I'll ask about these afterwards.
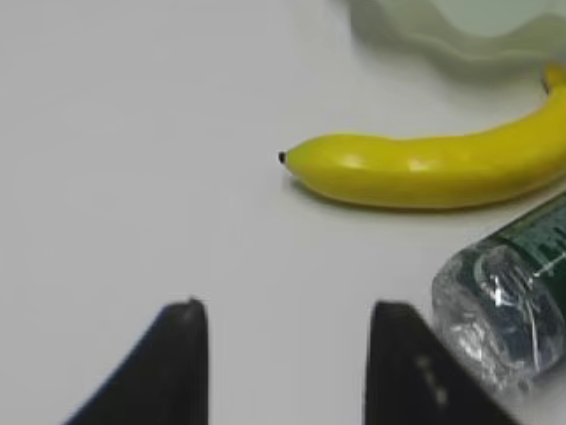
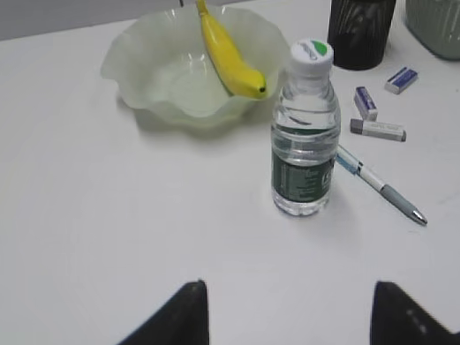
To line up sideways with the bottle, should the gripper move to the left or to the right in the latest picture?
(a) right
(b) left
(a)
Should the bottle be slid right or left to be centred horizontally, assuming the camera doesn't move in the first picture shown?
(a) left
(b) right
(a)
